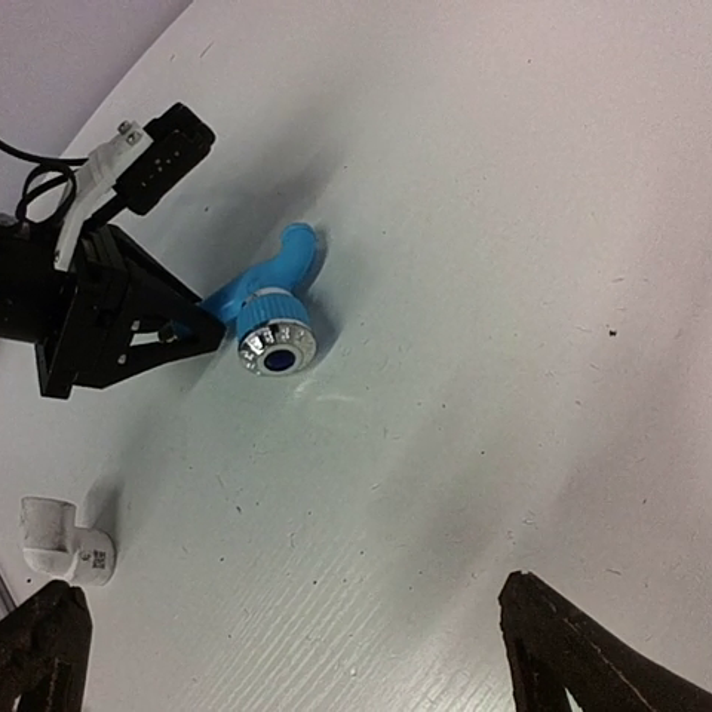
left or right from the jaws to the faucet at (x=272, y=304): Left
fingertip approach distance the faucet at (x=272, y=304): 6.9 in
